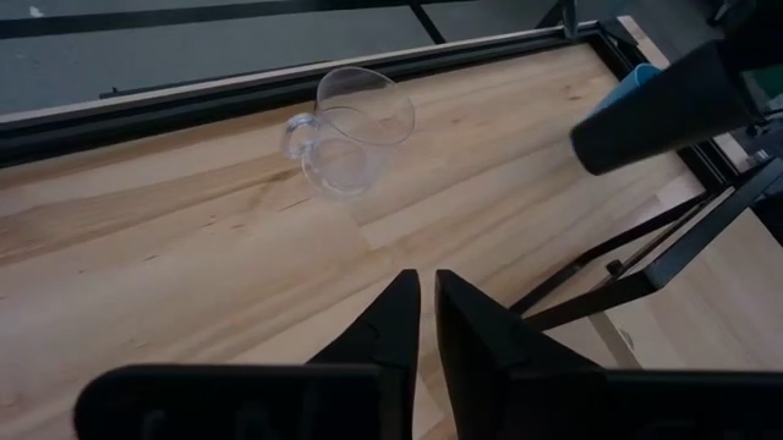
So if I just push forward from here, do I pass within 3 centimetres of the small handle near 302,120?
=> No
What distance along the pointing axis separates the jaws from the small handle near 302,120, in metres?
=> 0.176 metres
